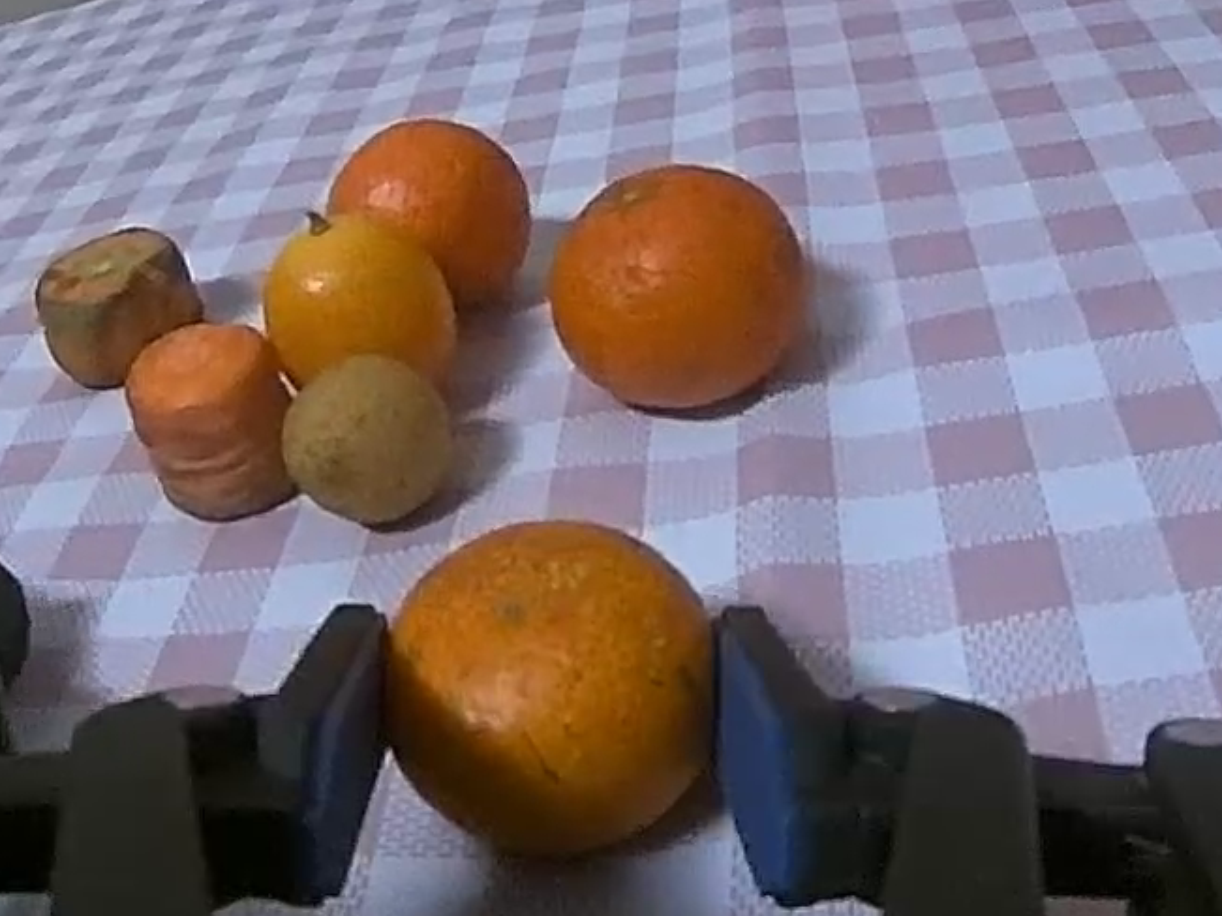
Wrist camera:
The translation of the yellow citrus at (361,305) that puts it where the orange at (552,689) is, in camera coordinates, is 1.2 in to the right, 1.4 in down and 4.0 in back.
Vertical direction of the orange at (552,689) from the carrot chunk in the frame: down
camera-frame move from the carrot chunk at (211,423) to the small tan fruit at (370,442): 1.1 in to the right, 0.0 in down and 0.6 in back
